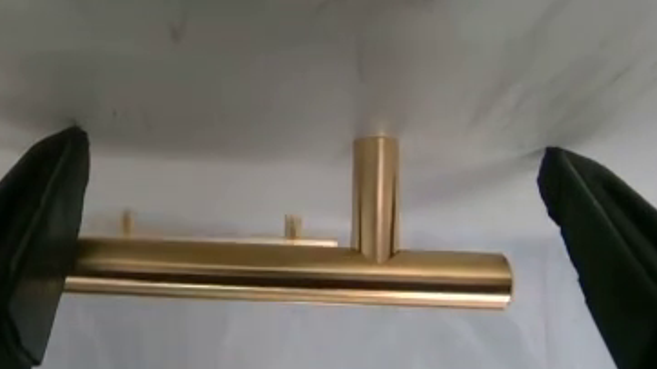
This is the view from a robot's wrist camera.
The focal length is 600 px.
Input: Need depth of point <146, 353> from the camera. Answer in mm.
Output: 501 mm.
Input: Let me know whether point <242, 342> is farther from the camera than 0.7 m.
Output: No.
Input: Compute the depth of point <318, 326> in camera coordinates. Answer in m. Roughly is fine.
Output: 0.52 m.
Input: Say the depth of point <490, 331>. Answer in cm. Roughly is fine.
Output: 54 cm.
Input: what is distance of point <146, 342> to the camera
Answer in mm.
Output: 502 mm.
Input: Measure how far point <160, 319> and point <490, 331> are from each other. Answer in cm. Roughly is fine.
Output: 29 cm.
